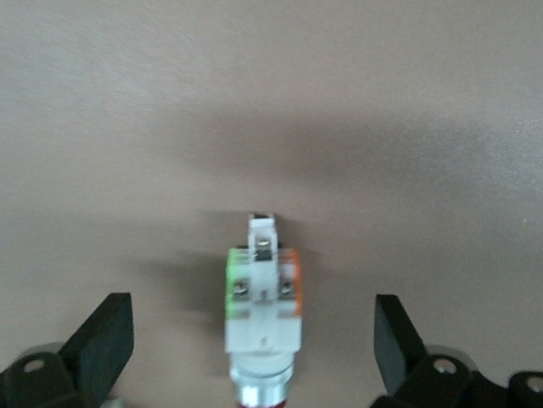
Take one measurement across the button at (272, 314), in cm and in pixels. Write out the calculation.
True span ≈ 3.1 cm
Edge pixels: (225, 314), (301, 314)
Span in pixels = 301 - 225 = 76 px
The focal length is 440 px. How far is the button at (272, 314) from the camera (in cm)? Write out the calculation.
Depth = focal length · true span / span in pixels = 440 · 3.1 / 76 = 17.9 cm
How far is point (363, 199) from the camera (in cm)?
21.3
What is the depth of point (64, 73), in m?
0.197
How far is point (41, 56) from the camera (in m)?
0.196
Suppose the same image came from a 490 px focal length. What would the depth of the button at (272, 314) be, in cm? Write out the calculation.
Depth = focal length · true span / span in pixels = 490 · 3.1 / 76 = 20.0 cm
